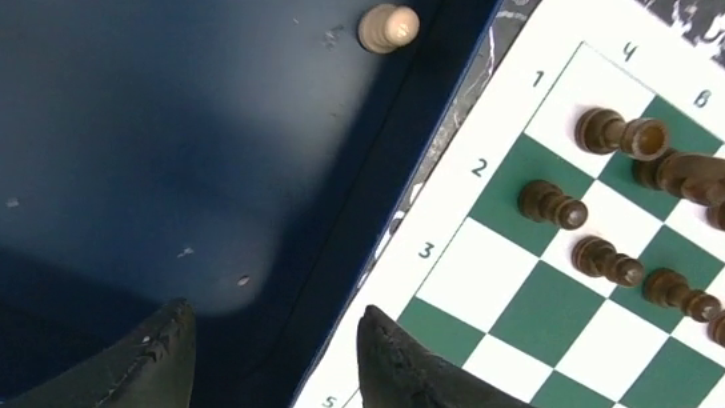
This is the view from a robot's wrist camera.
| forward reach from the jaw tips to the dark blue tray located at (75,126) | 8cm |
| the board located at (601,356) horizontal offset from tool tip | right 14cm |
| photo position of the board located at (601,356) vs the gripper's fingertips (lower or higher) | lower |
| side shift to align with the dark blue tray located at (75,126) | left 7cm |
